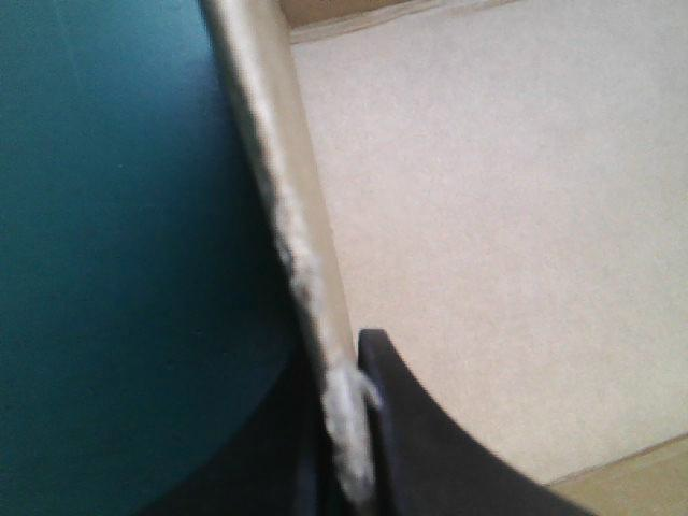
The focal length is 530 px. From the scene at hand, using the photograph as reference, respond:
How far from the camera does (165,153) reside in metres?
0.149

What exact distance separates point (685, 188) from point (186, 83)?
161 mm

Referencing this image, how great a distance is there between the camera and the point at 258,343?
0.162 meters

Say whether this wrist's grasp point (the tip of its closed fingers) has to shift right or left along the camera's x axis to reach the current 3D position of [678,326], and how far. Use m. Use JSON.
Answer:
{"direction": "right", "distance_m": 0.115}

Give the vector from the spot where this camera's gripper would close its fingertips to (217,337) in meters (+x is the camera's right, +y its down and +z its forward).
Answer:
(-0.038, 0.000, 0.040)

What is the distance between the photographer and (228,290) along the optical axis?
0.158 meters

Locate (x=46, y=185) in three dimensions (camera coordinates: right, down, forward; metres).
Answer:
(-0.079, -0.013, 0.146)

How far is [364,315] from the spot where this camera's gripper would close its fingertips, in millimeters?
46

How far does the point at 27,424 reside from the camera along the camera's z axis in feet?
0.512

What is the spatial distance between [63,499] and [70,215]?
0.286 feet

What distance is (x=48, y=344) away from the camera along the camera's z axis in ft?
0.502

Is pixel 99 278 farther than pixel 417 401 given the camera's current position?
Yes

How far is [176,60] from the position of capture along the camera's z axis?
0.145 metres

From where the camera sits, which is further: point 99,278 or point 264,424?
point 99,278

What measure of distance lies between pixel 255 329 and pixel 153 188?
0.051 meters

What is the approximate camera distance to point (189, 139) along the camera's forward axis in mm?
149

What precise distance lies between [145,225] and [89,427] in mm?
63

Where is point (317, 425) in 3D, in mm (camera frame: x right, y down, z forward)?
(-3, 29, 80)

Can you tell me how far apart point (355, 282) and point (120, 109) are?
0.083m

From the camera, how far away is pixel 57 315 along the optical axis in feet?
0.498

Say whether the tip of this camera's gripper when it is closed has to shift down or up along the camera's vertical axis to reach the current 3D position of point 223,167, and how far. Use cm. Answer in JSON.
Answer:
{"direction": "up", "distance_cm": 5.0}

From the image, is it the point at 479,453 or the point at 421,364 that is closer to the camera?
the point at 479,453

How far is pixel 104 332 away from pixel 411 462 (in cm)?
11.5

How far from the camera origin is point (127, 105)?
14.5cm

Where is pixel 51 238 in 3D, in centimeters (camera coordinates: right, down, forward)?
(-8.0, 0.2, 14.8)
